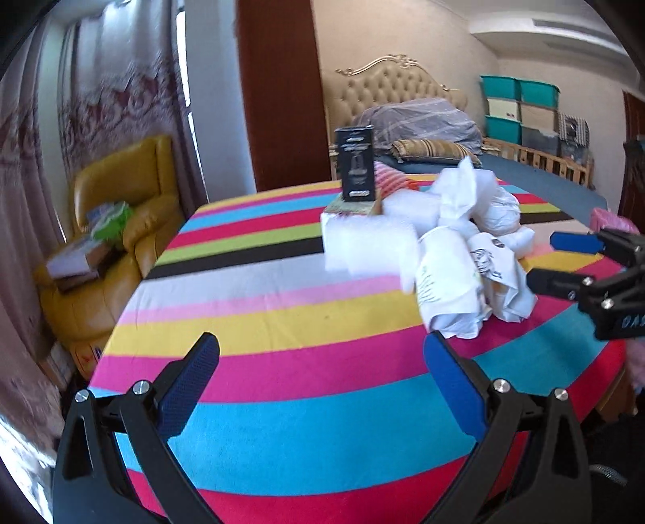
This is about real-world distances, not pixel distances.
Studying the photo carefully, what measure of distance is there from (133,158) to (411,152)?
1694mm

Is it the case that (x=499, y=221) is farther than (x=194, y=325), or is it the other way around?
(x=499, y=221)

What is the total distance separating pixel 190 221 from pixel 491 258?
52.1 centimetres

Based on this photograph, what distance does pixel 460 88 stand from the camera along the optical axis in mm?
2212

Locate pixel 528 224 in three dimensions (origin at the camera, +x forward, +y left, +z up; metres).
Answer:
(0.313, -0.352, 0.068)

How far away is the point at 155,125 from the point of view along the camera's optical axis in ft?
4.05

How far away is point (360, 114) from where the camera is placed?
65.82 inches

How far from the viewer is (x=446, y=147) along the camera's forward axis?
4.110 feet

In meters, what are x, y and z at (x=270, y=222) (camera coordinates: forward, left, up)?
(0.396, 0.084, 0.068)

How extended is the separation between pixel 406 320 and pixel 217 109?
1530 millimetres

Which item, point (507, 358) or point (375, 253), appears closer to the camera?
point (507, 358)

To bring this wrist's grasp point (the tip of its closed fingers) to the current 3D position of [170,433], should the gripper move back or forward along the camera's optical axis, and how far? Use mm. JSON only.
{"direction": "back", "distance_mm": 74}

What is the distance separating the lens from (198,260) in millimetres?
323

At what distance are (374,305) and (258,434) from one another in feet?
0.47

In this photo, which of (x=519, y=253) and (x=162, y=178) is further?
(x=162, y=178)

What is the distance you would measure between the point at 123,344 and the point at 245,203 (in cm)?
38.5

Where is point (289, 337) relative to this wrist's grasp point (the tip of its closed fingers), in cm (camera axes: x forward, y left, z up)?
(6.5, 2.6, -2.5)

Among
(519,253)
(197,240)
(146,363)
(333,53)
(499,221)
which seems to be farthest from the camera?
(333,53)

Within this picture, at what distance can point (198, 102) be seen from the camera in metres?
1.11

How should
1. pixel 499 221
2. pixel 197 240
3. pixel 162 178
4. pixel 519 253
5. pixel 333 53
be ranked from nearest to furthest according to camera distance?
1. pixel 519 253
2. pixel 499 221
3. pixel 197 240
4. pixel 162 178
5. pixel 333 53

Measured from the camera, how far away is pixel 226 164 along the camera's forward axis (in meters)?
1.36

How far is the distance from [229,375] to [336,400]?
84 mm

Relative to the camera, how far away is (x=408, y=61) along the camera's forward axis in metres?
1.78

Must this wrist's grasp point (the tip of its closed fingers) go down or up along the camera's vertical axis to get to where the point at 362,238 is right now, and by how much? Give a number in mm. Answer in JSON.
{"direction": "up", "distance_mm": 58}

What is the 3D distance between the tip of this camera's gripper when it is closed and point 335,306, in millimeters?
89

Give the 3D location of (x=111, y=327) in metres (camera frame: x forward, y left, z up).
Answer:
(0.734, 0.874, -0.262)

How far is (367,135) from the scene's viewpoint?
0.24 meters
